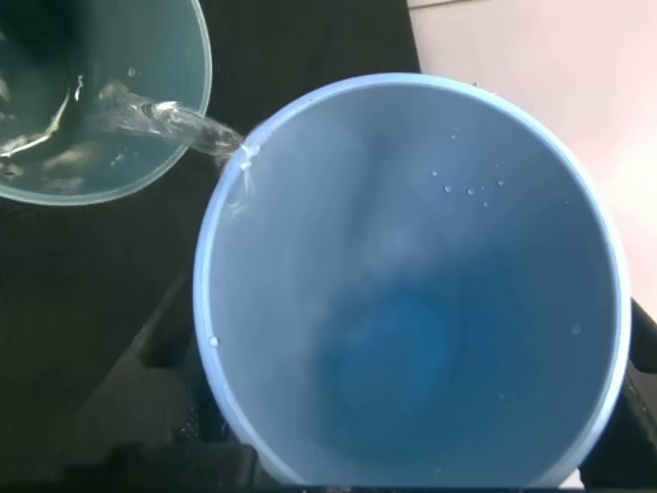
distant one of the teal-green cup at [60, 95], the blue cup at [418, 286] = the teal-green cup
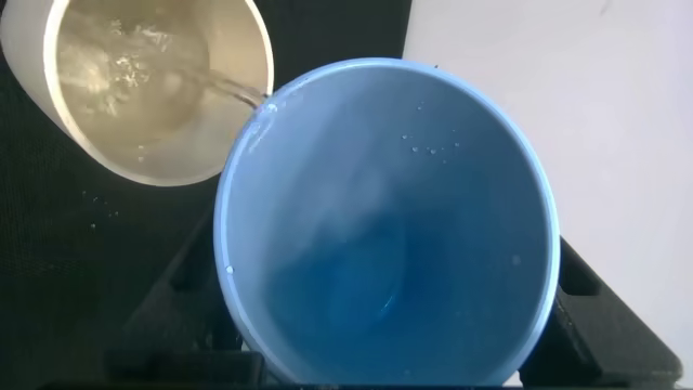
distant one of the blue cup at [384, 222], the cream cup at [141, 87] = the cream cup
